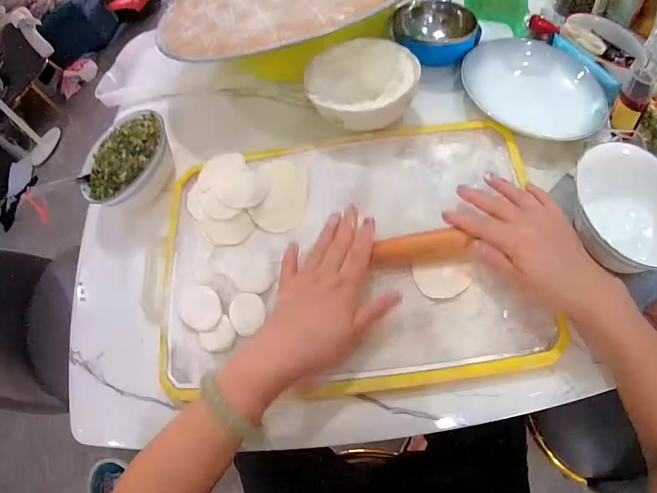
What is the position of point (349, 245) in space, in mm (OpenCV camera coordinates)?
(20, -1, 365)

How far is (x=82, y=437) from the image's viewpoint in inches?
15.28

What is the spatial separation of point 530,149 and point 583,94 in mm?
129

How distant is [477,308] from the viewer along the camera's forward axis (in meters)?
0.345

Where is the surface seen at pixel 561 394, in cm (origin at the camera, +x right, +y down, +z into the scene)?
(23.0, 14.5, 30.9)

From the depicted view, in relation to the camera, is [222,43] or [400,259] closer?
[400,259]

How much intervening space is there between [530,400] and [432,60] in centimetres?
44.7

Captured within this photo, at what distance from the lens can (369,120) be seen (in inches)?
16.32

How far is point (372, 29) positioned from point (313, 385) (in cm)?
46.5

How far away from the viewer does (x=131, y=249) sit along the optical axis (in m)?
0.466

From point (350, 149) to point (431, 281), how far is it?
0.187 metres

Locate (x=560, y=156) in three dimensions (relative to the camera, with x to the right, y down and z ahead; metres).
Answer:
(0.288, -0.121, 0.411)

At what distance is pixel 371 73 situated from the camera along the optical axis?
17.65 inches

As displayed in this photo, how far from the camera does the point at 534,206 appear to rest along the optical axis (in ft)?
1.080

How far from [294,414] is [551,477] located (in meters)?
0.889

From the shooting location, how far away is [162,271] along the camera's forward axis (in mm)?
435

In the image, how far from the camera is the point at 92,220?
52.7 centimetres

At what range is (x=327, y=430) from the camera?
346 mm

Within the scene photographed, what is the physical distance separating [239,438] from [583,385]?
33.7 cm
